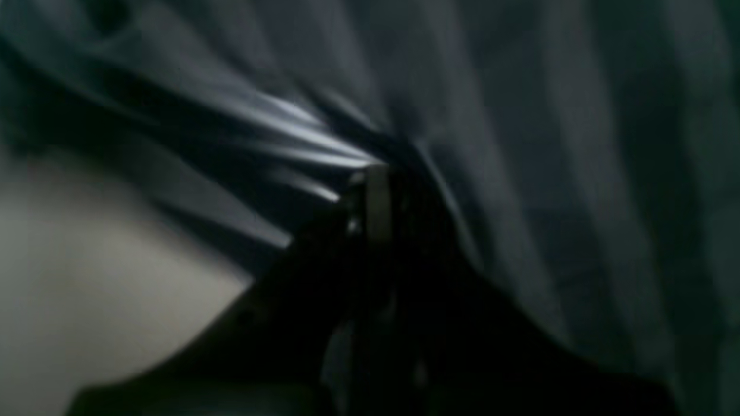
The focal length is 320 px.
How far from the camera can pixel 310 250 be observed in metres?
0.081

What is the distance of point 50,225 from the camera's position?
169 mm

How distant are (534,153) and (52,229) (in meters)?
0.234

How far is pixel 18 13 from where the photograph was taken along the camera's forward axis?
0.141 metres

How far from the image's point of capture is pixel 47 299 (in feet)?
0.599

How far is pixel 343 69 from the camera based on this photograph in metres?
0.120

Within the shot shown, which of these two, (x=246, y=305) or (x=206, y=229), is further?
(x=206, y=229)

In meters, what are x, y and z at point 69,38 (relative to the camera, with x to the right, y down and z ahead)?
(-0.129, -0.073, 0.138)

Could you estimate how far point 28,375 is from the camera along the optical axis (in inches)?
8.13

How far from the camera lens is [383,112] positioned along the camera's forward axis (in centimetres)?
12.1

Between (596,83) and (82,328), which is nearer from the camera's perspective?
(596,83)

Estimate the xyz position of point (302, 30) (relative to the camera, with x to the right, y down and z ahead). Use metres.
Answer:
(-0.024, -0.065, 0.118)

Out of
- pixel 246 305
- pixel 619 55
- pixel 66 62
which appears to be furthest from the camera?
pixel 66 62

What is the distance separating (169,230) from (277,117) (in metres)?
0.074

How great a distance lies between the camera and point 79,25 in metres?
0.135

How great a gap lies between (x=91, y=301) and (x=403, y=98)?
19.3cm

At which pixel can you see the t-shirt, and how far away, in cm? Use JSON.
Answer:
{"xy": [585, 140], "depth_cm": 11.2}

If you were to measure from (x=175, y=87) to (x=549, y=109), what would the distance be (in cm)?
14.4
